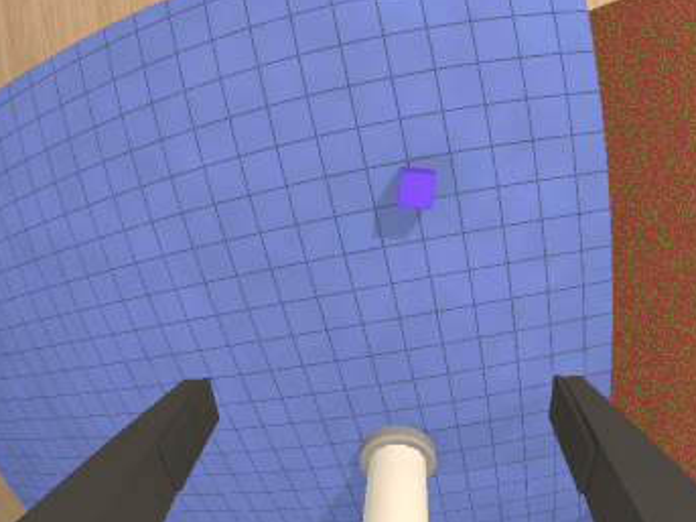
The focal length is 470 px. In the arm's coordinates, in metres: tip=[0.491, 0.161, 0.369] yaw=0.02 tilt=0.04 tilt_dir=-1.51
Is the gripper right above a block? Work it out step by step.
Block: pixel (416, 187)
Spot straight below the gripper: (399, 188)
Offset right in the image: about 0.015 m
Offset up in the image: about 0.000 m
Image right, in the arm's axes = (cos(yaw), sin(yaw)) = (cos(0.02), sin(0.02)) = (1.000, 0.020)
Image up, in the arm's axes = (-sin(yaw), cos(yaw)) = (-0.020, 1.000)
Move = offset right * image right + offset up * image up = 0.015 * (1.000, 0.020) + 0.000 * (-0.020, 1.000) = (0.015, 0.000) m
New position = tip + move = (0.491, 0.161) + (0.015, 0.000) = (0.506, 0.161) m
Distance to move = sqrt(0.015^2 + 0.000^2) = 0.015 m
Lined up (within 0.02 m)? 0.015 < 0.02, so yes
